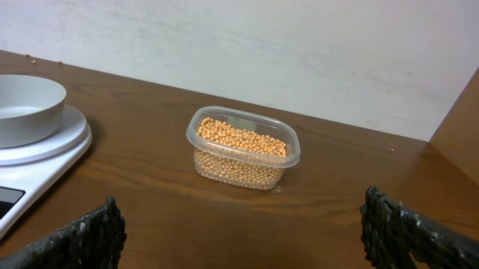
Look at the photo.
[INFO] the white scale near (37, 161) side relative to gripper (left/right): left
[INFO] the bowl near (32, 94) left/right of gripper: left
